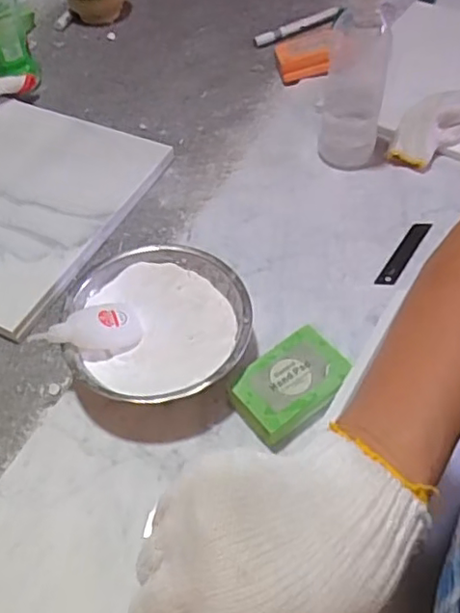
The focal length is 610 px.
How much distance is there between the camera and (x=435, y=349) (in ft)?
1.051

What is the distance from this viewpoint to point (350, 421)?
294 millimetres

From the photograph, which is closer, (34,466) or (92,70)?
(34,466)

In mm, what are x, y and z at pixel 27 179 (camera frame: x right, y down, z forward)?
(-241, -151, 704)

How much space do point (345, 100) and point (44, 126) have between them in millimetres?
378

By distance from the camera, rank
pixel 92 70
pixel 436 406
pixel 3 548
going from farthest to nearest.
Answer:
pixel 92 70
pixel 3 548
pixel 436 406

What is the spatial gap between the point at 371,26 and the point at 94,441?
0.610 meters

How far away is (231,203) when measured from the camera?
2.239ft

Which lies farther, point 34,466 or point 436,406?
point 34,466

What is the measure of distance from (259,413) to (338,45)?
54.8 centimetres

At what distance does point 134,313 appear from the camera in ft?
1.782

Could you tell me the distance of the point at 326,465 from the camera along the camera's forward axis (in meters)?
0.268

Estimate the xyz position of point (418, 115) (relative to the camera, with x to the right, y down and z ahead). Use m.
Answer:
(0.209, -0.214, 0.689)

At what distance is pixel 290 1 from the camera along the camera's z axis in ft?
3.165

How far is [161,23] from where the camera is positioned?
0.961 meters

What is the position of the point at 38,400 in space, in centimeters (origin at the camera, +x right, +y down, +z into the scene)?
(-17.3, 8.5, 54.6)

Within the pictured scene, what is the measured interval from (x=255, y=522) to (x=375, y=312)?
0.372 m

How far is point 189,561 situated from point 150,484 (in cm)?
26.8

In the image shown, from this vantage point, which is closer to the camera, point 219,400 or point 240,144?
point 219,400

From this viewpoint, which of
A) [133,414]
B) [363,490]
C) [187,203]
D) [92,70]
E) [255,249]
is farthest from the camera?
[92,70]

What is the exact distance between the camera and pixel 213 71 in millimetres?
860

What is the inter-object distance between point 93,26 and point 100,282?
23.56 inches

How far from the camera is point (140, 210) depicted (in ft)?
2.295
